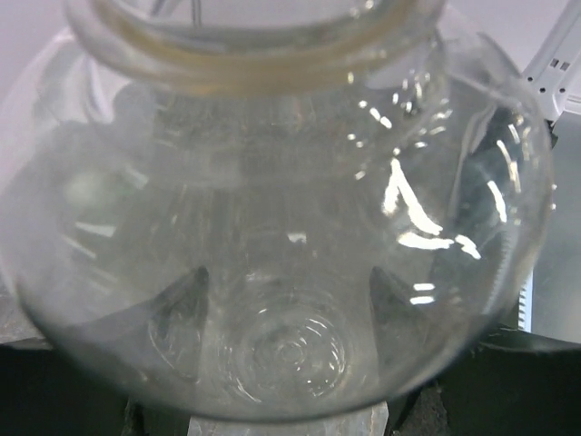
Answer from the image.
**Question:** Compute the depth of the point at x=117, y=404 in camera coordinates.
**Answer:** 6.5 centimeters

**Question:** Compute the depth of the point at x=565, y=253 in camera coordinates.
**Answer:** 48.8 centimeters

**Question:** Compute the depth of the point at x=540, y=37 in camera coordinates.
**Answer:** 64.0 centimeters

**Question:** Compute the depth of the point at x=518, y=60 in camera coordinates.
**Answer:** 68.0 centimeters

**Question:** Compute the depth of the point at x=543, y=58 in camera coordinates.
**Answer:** 38.0 centimeters

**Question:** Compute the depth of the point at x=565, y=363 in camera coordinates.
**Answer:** 4.3 centimeters

